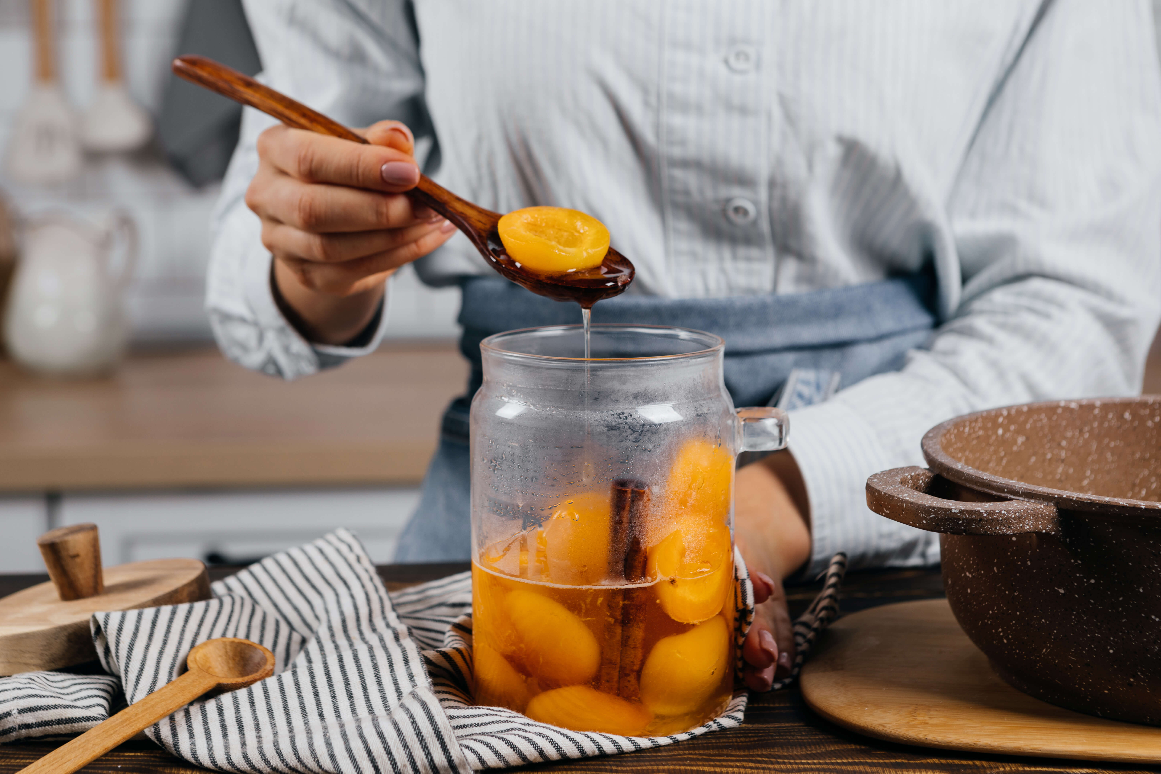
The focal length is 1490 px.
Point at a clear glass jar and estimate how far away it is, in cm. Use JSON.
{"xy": [606, 527], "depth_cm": 59.5}
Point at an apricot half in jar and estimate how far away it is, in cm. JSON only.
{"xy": [589, 711], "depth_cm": 60.0}
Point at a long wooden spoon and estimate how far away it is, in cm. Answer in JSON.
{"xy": [424, 192], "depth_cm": 72.4}
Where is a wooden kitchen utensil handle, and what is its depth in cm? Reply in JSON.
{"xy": [326, 127], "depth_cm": 75.0}
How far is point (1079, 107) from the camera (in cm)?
94.8
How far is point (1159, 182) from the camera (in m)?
0.958
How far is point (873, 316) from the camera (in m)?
0.968
